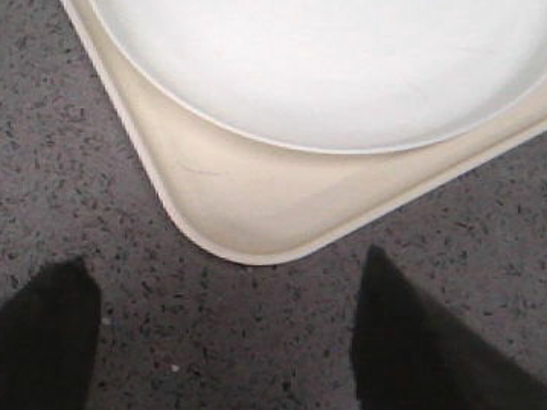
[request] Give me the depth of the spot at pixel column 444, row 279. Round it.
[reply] 0.24 m
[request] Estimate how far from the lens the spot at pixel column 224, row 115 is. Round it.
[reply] 0.25 m
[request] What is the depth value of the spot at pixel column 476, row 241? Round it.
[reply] 0.25 m
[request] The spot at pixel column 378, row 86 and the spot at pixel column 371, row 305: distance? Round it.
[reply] 0.15 m
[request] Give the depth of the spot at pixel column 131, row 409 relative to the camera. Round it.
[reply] 0.23 m
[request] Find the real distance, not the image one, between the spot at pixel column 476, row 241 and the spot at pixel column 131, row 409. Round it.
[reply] 0.12 m
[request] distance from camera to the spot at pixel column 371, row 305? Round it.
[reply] 0.12 m
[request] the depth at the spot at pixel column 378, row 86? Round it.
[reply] 0.26 m
